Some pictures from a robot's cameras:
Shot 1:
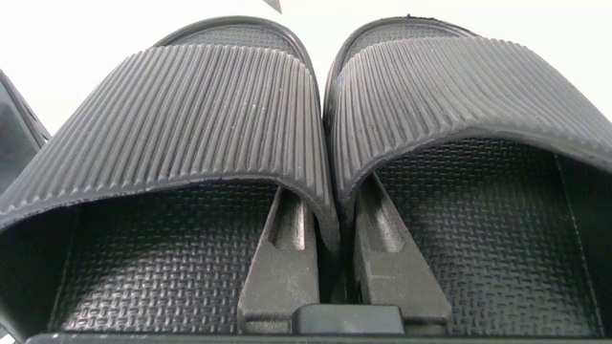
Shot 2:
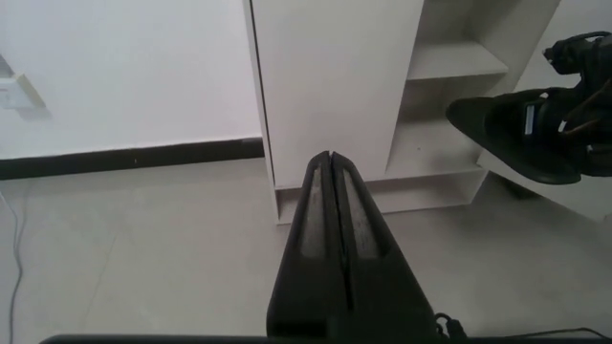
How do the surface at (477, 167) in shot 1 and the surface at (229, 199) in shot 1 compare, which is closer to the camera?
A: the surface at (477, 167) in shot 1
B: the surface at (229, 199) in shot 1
B
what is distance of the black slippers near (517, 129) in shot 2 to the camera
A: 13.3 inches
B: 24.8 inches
A
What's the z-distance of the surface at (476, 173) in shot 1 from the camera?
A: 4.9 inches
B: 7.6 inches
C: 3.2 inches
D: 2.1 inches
A
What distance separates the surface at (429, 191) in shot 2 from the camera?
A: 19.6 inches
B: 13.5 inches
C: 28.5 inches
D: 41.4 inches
C
